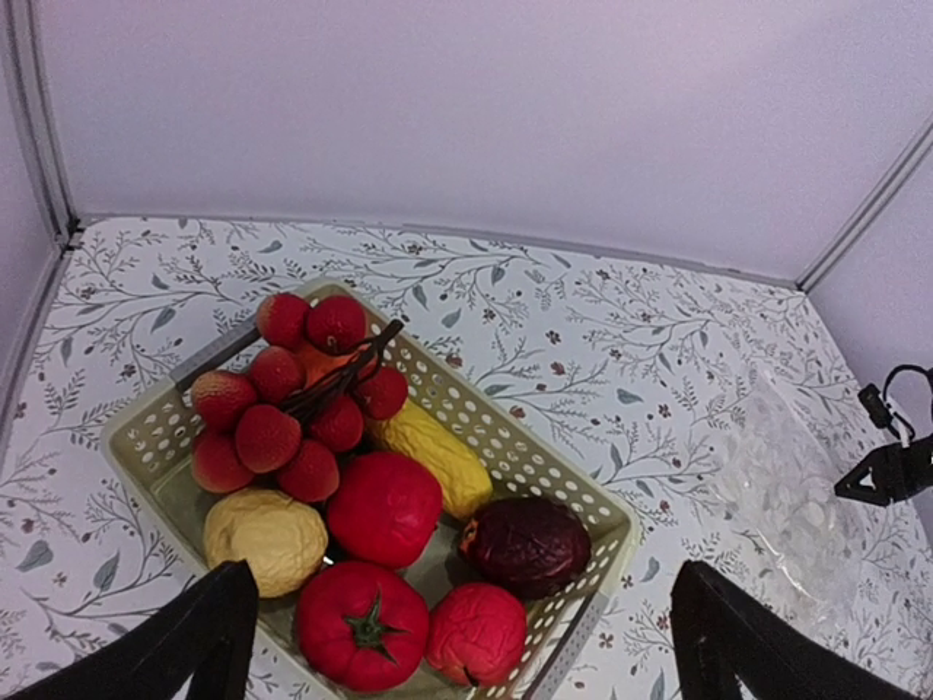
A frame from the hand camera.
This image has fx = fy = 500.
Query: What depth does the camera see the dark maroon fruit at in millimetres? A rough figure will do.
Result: ~290 millimeters
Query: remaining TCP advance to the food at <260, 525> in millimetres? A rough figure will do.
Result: ~116 millimeters
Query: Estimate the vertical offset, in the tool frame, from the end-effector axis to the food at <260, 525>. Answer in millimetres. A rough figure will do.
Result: down: 109 millimeters
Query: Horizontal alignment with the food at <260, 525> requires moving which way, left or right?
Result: left
